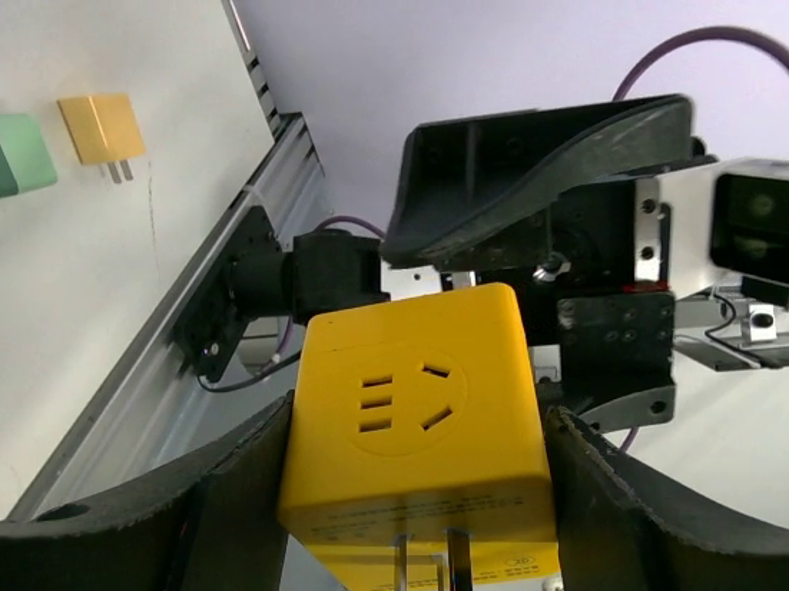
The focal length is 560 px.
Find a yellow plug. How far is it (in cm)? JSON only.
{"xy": [100, 120], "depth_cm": 36.3}
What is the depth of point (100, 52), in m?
0.398
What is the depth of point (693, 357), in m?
0.762
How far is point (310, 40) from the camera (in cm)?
64.3
